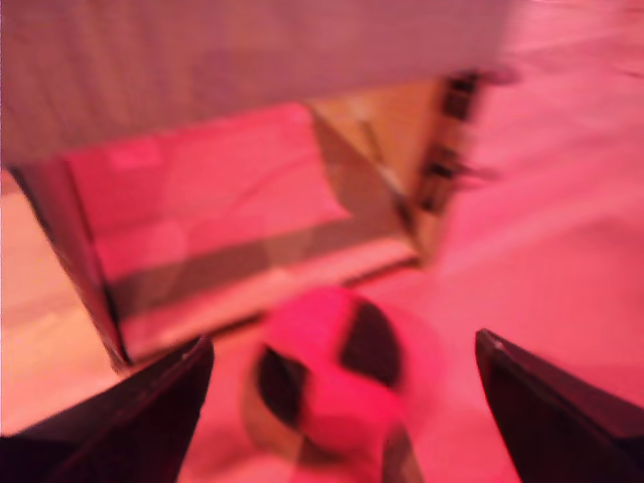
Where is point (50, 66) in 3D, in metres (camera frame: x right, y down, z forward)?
(-0.055, -0.036, 0.092)

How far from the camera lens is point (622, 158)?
0.296 metres

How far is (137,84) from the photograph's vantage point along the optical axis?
101 millimetres

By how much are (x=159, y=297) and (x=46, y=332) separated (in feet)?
0.159

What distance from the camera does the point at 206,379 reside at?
0.123 metres

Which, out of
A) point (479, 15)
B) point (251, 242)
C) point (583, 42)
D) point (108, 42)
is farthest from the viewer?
point (583, 42)

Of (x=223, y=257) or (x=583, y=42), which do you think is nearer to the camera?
(x=223, y=257)

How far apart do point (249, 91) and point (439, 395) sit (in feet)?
0.441

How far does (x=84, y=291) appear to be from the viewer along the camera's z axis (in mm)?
139

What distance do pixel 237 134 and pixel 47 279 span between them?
134 millimetres

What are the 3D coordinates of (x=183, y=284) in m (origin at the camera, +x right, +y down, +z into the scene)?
(-0.064, 0.018, 0.206)

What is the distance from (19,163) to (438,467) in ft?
0.515

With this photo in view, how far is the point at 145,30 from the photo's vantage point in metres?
0.095

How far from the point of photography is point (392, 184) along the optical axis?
245 millimetres

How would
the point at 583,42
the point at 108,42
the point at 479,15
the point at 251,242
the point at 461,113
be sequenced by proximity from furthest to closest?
the point at 583,42 > the point at 251,242 > the point at 461,113 > the point at 479,15 > the point at 108,42

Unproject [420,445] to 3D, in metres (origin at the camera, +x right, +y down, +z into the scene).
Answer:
(0.035, 0.073, 0.167)

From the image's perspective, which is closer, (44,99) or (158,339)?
(44,99)

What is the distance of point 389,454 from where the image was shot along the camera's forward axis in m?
0.164

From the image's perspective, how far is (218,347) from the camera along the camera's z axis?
0.192 metres

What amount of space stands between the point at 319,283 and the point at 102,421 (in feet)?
0.441

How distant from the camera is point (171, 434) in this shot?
10.3 cm

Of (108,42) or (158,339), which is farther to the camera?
(158,339)

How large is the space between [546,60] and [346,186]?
0.260 metres
